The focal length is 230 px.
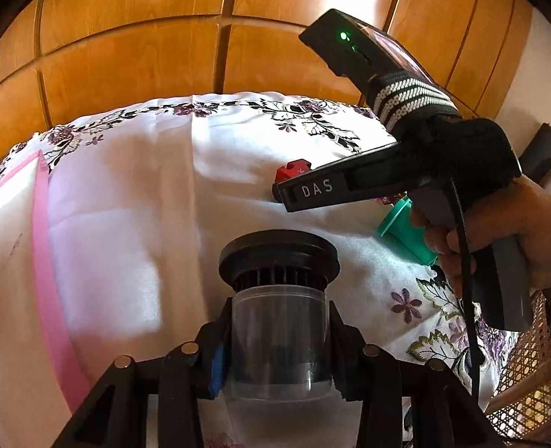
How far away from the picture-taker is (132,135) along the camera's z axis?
0.226 metres

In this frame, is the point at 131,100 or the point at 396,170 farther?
the point at 131,100

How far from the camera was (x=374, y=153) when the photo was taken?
82mm

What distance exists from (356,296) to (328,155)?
185 millimetres

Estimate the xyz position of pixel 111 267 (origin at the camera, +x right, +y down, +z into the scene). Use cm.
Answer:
(-10.2, 2.4, 11.5)

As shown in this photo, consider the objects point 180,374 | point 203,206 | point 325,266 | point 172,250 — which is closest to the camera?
point 180,374

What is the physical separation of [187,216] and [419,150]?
14.5cm

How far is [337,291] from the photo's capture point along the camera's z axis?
0.452 ft

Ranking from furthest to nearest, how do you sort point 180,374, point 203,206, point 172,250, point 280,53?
point 280,53
point 203,206
point 172,250
point 180,374

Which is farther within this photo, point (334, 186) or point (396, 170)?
point (334, 186)

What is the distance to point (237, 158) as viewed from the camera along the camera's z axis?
220 millimetres

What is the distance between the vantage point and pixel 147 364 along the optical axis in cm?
6.5

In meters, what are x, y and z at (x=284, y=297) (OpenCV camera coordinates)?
(0.003, 0.028, 0.086)

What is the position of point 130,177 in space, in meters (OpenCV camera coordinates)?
(-0.130, -0.044, 0.175)

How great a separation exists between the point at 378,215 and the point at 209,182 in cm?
15.5

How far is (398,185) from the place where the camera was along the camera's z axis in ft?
0.264

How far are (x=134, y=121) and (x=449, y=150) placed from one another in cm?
34.1

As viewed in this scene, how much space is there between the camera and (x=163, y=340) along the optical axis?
0.311 ft

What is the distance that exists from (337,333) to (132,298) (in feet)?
0.353

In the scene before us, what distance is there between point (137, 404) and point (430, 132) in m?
0.138

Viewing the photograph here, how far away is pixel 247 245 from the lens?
95mm

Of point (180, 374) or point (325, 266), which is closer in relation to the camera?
point (180, 374)

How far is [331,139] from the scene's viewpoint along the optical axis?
0.301 metres
